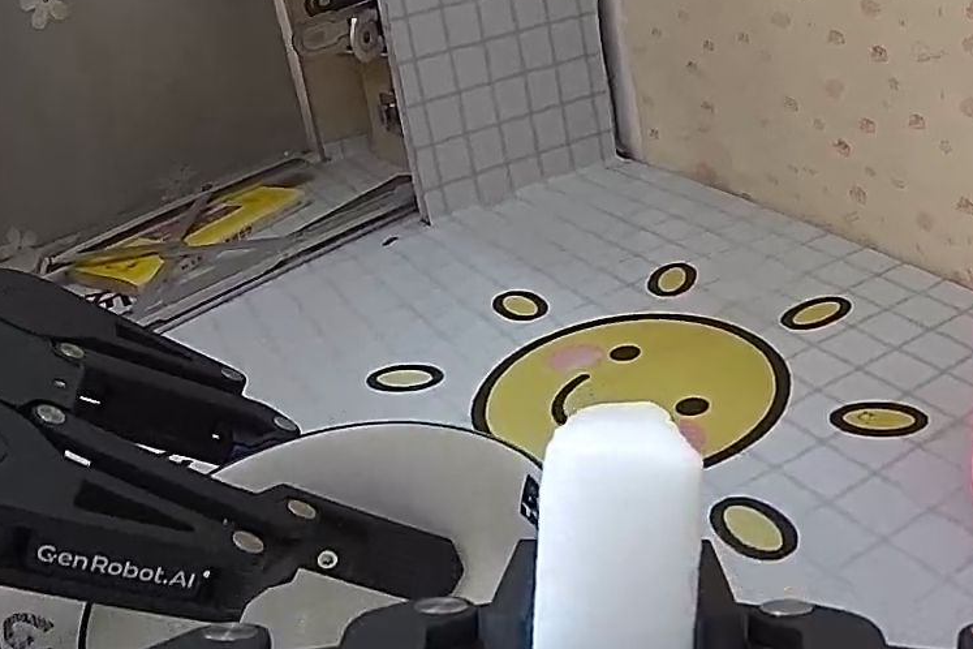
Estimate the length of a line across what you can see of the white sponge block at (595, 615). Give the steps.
True size ~ 1.7 cm
Edges: (535, 613), (695, 619)
Apparent size = sqrt((695 - 535)**2 + (619 - 613)**2) = 160 px
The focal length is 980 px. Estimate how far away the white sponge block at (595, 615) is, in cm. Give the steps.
Depth = focal length * true size / apparent size = 980 * 1.7 / 160 = 10.4 cm
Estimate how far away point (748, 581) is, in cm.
27.3
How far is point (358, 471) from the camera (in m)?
0.245
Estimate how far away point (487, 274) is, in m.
0.482
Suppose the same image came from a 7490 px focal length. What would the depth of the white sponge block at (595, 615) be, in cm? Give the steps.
Depth = focal length * true size / apparent size = 7490 * 1.7 / 160 = 79.6 cm
